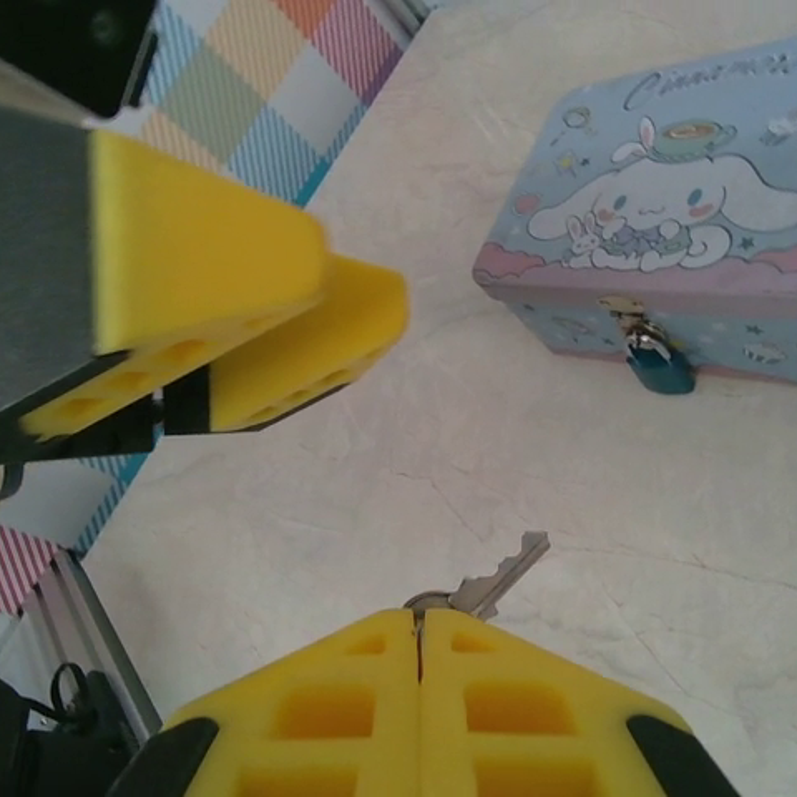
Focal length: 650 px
> Which way does the padlock need to move, left or right, to be horizontally centred in the photo?
left
> Is a gripper opening of 3.5cm too small to fit around the padlock? True or false?
false
> Which 3D move takes the padlock at (x=658, y=364) to the pale blue rectangular cartoon tin at (x=728, y=211), stated as camera left/right, up/down and forward/back distances?
1.0cm right; 5.7cm up; 4.6cm back
